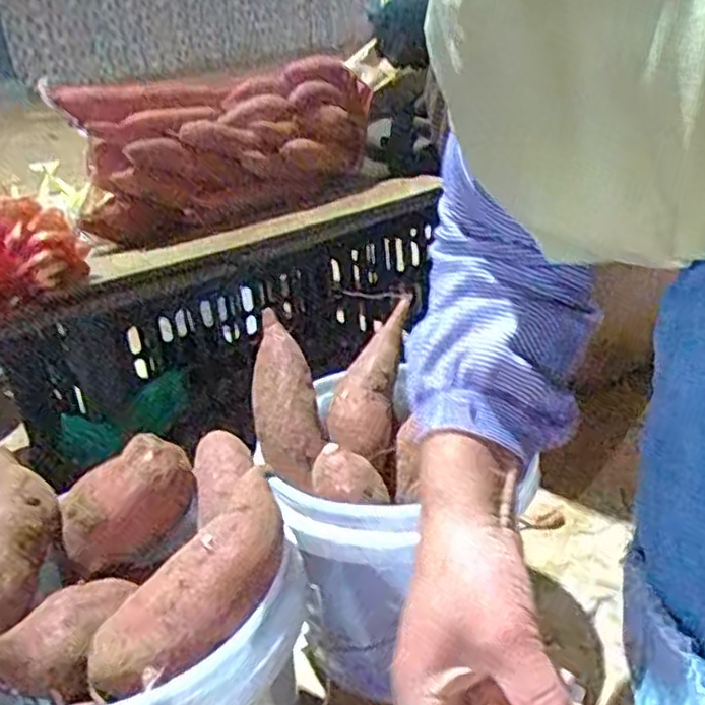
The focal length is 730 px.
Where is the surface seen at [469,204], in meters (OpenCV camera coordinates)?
(0.061, -0.076, 0.377)

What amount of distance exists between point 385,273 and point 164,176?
0.260m

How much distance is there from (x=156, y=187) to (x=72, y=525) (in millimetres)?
373

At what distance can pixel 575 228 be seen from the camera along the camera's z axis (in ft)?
0.838

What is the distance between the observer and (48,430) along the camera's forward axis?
3.024 feet

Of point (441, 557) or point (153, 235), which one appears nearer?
point (441, 557)

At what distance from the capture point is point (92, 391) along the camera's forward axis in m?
0.628

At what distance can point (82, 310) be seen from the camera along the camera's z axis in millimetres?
587

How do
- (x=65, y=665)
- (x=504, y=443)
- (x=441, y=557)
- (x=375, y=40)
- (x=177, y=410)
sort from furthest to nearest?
(x=375, y=40) → (x=177, y=410) → (x=65, y=665) → (x=504, y=443) → (x=441, y=557)

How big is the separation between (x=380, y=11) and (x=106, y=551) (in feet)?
2.604

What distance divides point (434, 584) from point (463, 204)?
191 millimetres

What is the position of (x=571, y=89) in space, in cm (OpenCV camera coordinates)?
(6.7, -8.0, 22.3)

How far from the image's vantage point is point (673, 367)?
0.257 meters

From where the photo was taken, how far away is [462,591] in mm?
305

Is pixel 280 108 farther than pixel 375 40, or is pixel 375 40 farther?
pixel 375 40

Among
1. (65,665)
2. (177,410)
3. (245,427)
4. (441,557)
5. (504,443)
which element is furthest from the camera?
(245,427)

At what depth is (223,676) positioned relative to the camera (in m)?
0.370

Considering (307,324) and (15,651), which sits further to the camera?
(307,324)

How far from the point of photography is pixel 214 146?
731 millimetres

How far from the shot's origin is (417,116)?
1.069m

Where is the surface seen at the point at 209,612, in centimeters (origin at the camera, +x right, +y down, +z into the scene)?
(-7.4, 13.4, 37.8)

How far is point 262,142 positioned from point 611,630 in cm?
56.4

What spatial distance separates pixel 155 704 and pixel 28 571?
0.431 feet
